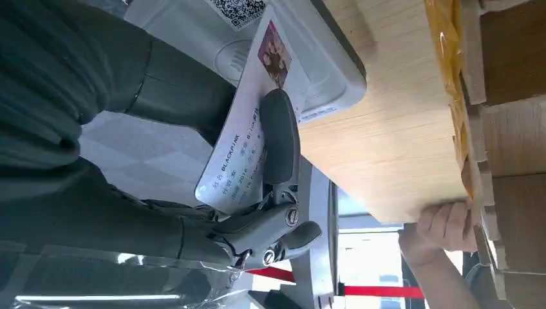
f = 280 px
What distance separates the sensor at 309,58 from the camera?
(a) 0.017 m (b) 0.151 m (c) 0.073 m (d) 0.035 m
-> b
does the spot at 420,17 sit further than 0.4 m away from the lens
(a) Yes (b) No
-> b
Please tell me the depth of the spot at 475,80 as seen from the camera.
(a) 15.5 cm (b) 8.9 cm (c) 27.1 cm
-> b
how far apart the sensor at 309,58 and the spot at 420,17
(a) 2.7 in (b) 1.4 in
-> a
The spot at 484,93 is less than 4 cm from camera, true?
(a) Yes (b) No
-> b
